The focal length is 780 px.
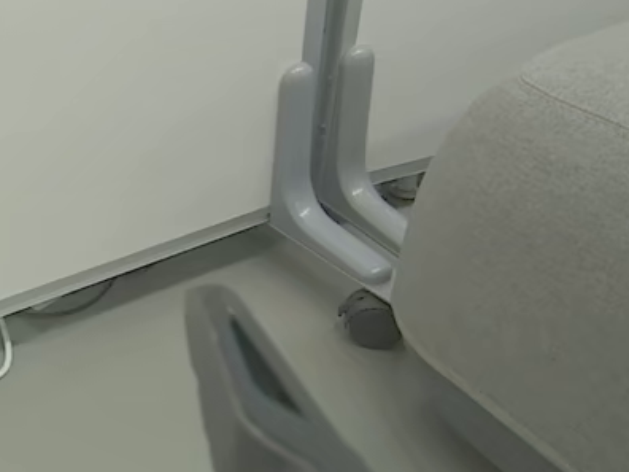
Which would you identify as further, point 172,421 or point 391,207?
point 391,207

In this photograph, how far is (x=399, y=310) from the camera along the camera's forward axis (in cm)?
68.8

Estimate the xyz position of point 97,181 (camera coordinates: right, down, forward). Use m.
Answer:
(-0.200, -0.053, 0.722)

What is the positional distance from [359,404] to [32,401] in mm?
309

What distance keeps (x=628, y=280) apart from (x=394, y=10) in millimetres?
459

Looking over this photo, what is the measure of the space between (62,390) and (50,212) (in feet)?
0.59

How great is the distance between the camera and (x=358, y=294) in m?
0.84

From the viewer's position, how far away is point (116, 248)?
776 mm

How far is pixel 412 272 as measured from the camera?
2.173ft

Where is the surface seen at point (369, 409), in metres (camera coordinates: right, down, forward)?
(0.048, 0.161, 0.766)

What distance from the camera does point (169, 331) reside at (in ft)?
2.69

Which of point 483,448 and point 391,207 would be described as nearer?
point 483,448

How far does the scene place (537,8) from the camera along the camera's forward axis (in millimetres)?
1025

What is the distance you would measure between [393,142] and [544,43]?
233mm

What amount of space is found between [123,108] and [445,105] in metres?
0.44

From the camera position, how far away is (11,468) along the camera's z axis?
644 millimetres

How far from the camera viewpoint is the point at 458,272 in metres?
0.61

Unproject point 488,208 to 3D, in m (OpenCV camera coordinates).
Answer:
(0.110, -0.018, 0.580)

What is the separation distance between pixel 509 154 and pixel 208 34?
0.979ft

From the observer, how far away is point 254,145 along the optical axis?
0.84 meters
